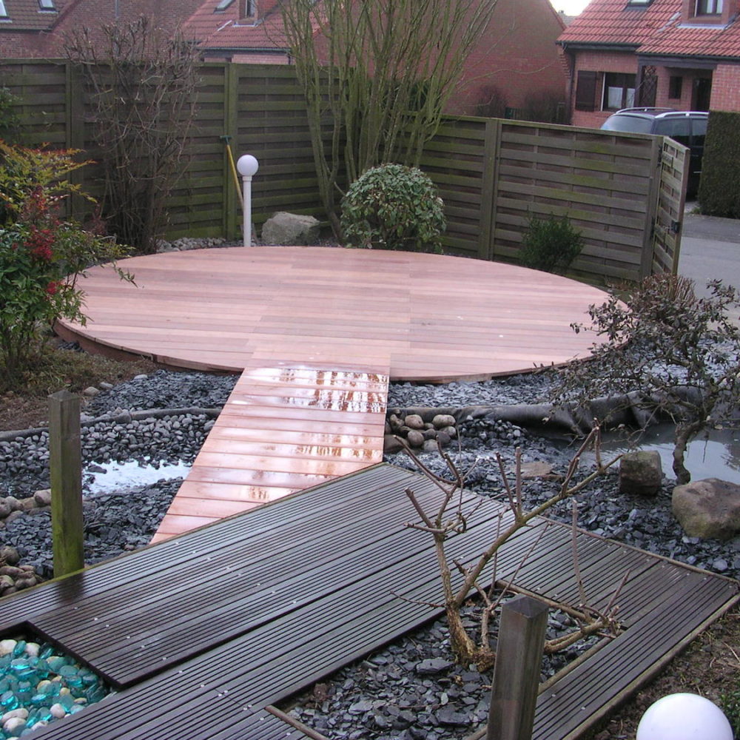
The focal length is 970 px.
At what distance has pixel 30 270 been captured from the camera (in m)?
4.55

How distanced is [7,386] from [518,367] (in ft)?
8.70

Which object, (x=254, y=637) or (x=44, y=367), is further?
(x=44, y=367)

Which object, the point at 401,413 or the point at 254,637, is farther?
the point at 401,413

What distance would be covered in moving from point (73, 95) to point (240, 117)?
5.98ft

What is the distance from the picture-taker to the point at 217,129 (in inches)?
363

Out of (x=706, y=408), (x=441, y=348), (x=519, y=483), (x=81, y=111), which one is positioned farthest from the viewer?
(x=81, y=111)

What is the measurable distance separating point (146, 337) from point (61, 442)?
2759 millimetres

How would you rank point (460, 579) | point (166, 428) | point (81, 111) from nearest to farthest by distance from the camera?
point (460, 579), point (166, 428), point (81, 111)

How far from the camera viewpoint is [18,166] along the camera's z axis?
17.1 feet

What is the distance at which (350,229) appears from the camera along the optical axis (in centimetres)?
874

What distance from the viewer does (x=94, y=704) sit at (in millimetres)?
2340

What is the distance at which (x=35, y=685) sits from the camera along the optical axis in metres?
2.48

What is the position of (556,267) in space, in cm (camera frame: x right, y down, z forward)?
(171, -94, 890)

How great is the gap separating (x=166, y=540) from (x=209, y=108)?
261 inches

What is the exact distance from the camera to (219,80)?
9.12 metres

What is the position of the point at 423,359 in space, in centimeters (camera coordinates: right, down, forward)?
(30, -6, 539)

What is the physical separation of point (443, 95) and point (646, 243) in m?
2.66

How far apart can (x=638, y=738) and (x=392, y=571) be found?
1132mm

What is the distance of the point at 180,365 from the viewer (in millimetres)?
5246

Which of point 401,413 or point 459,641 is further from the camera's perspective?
point 401,413

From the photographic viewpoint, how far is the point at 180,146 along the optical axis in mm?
8445

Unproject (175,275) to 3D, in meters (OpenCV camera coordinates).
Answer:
(-1.43, -0.70, 7.18)
